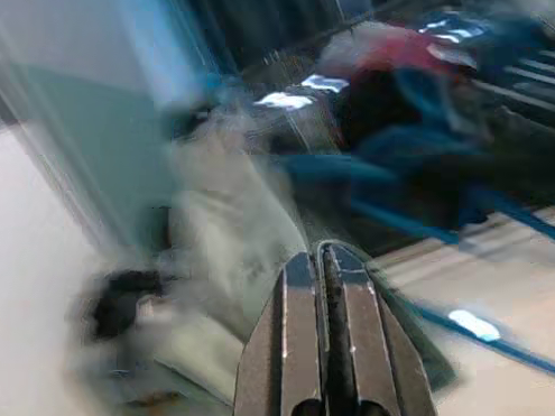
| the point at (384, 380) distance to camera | 7.1 cm |
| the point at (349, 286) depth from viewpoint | 8.7 cm |
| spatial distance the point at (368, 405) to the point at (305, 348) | 1.3 cm |
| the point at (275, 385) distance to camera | 7.0 cm |
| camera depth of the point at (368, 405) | 6.8 cm |
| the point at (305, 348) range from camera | 7.5 cm |
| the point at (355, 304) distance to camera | 8.3 cm |
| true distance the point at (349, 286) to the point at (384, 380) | 2.0 cm |
